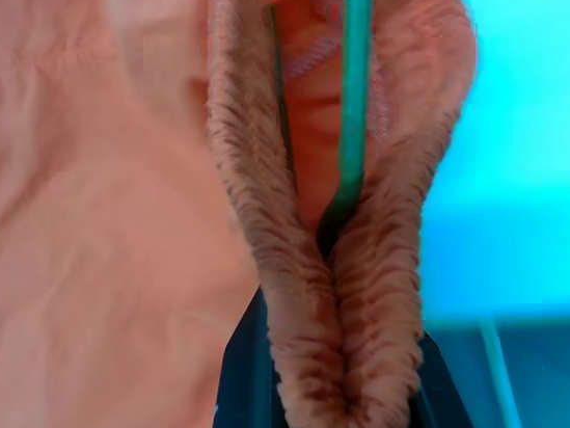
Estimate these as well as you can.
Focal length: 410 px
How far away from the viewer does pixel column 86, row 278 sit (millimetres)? 143 millimetres
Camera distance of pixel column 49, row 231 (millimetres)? 155 millimetres
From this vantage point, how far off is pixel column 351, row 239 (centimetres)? 6.7 centimetres
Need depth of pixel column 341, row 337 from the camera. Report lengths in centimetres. 6.1 centimetres
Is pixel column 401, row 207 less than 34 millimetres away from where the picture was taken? No
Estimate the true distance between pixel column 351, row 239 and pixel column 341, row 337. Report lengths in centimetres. 1.5 centimetres
